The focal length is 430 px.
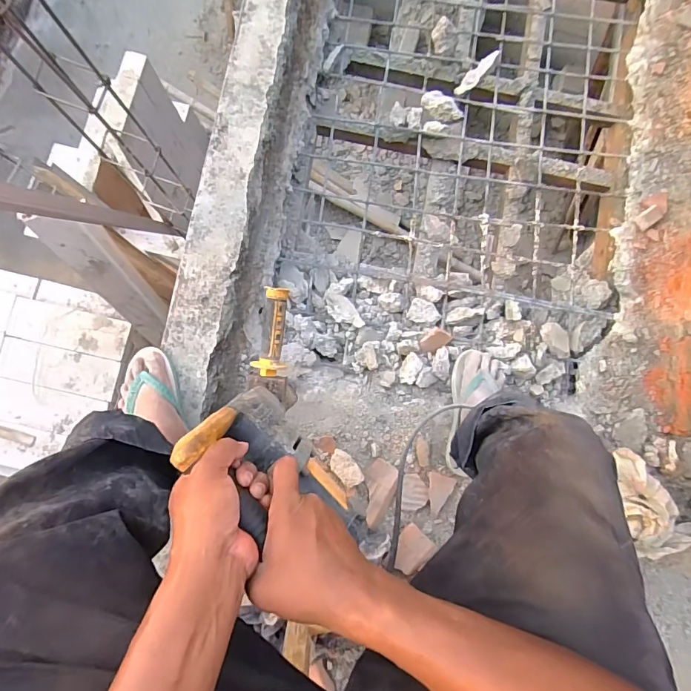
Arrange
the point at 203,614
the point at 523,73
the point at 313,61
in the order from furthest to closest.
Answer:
the point at 523,73, the point at 313,61, the point at 203,614

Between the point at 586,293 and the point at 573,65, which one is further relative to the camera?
the point at 573,65

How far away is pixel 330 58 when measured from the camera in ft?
3.593

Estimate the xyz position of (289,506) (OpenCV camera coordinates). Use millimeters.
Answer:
(-51, 147, 394)

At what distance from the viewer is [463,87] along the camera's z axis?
107.8 cm

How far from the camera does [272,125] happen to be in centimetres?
94.1

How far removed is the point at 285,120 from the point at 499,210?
591 millimetres

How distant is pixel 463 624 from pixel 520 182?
42.01 inches

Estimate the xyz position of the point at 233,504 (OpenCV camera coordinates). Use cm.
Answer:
(-9.6, 13.6, 37.1)

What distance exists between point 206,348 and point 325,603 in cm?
59.6

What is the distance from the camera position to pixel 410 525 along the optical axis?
2.992 feet

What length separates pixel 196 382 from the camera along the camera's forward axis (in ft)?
2.744

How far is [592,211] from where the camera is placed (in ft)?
3.855

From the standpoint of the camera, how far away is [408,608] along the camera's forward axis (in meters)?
0.351

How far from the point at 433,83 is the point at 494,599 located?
3.999ft

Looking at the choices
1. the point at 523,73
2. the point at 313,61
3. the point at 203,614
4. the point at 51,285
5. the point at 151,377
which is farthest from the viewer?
the point at 51,285

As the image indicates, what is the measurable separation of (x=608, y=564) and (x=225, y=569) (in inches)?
12.61

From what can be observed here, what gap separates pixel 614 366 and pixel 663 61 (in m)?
0.738

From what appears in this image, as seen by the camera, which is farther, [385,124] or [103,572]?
[385,124]

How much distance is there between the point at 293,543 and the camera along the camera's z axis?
0.374 m

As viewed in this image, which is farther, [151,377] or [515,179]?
[515,179]

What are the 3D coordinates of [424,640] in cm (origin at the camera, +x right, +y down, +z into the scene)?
(6.1, 22.7, 33.3)

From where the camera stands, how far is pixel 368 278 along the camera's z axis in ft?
3.383
